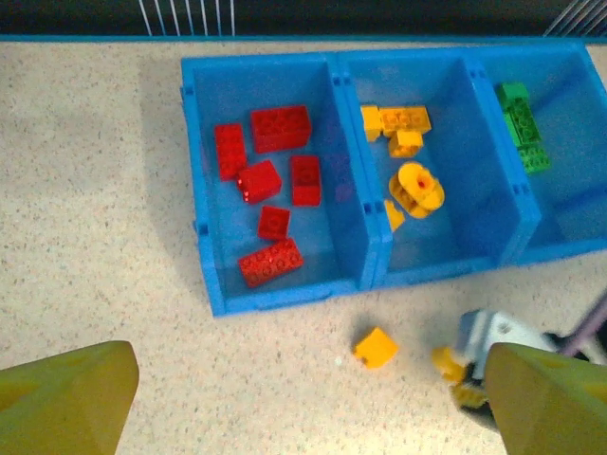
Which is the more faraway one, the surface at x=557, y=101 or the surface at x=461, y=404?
the surface at x=557, y=101
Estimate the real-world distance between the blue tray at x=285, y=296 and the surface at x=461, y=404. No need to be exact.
19 centimeters
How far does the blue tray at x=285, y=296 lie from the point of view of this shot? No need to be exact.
35 centimeters
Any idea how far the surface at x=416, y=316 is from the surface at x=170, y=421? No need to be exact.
28 centimeters
